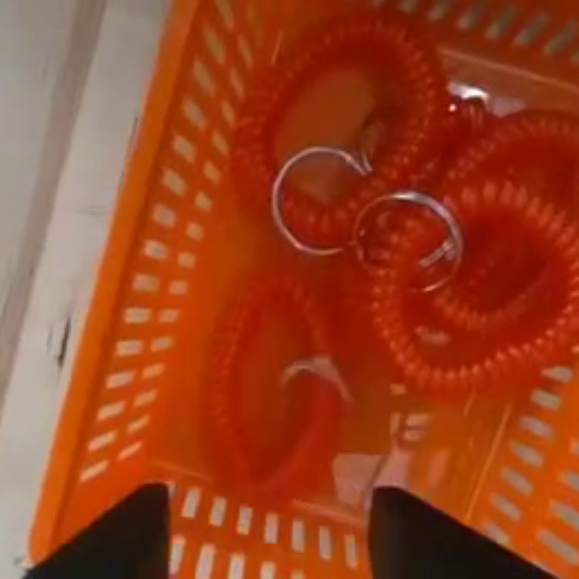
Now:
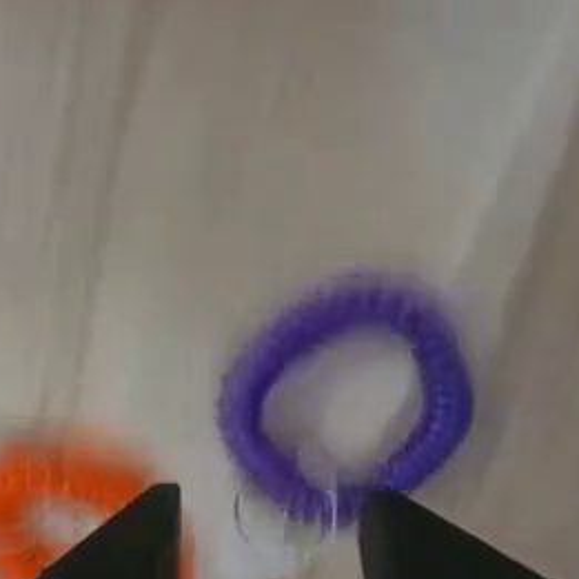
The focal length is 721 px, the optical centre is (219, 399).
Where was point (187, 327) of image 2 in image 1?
out of view
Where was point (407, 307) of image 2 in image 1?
out of view
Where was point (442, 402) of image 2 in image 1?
out of view
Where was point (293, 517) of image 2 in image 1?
out of view
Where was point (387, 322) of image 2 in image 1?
out of view
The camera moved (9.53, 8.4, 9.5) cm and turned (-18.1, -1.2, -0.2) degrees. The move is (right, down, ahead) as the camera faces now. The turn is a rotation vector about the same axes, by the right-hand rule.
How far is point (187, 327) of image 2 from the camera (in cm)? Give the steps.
In image 1: out of view, so can't triangulate
Estimated depth ≈ 14.7 cm
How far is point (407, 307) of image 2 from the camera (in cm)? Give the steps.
In image 1: out of view, so can't triangulate
Estimated depth ≈ 14.0 cm
